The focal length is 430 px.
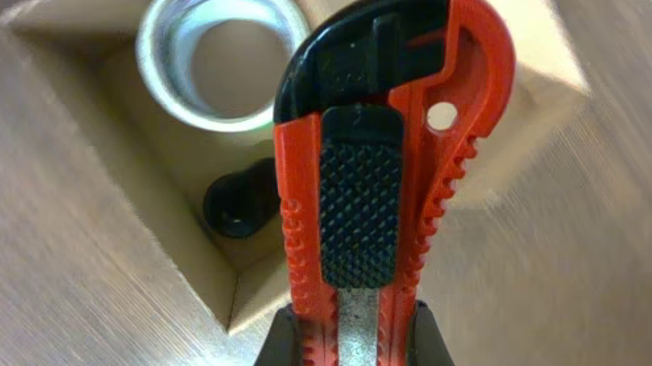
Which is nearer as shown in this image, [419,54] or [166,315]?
[419,54]

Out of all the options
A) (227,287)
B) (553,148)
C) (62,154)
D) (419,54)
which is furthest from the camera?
(553,148)

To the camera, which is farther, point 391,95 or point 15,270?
point 15,270

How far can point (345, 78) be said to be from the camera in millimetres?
66

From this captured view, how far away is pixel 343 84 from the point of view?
6.7 cm

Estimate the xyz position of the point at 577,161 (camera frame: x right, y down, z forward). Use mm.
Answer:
(222, -19, 360)

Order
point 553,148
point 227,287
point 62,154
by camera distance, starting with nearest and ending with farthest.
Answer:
point 227,287, point 62,154, point 553,148

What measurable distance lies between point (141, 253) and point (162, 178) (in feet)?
0.20

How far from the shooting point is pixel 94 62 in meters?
0.30

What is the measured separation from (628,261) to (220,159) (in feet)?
1.23

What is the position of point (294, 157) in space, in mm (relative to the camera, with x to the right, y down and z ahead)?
(-5, -4, 71)

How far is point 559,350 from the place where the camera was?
0.38 m

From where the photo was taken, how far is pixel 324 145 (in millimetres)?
69

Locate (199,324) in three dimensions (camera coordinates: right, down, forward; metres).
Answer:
(-0.095, 0.107, 0.333)

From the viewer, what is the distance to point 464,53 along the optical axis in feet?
0.22

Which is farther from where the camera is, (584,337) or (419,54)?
(584,337)

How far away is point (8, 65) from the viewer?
0.979ft

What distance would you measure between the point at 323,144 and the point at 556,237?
36.4 centimetres

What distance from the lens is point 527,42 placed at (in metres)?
0.28

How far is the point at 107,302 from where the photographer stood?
12.71 inches

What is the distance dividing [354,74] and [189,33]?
9.96 inches

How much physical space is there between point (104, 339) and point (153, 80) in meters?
0.20

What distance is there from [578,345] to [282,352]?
0.41 metres
